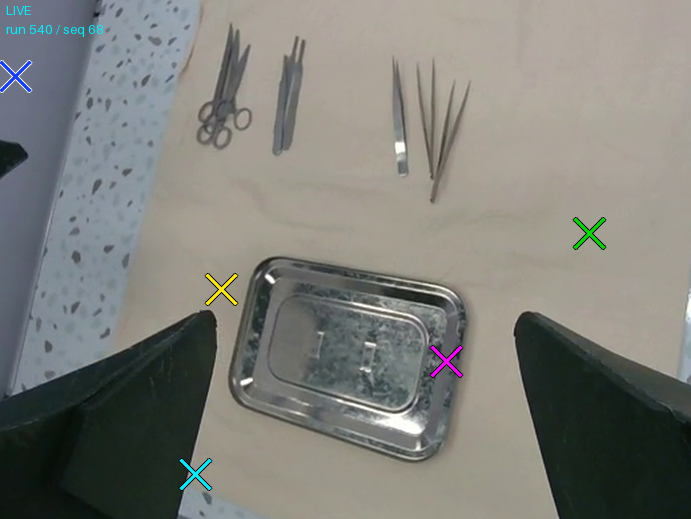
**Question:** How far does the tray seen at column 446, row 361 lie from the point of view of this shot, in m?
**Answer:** 0.474 meters

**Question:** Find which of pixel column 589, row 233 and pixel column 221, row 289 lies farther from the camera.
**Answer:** pixel column 221, row 289

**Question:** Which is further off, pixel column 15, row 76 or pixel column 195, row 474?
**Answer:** pixel column 15, row 76

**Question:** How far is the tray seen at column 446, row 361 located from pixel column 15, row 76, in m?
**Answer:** 0.736 meters

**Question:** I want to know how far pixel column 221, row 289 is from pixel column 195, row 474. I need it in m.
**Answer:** 0.205 meters

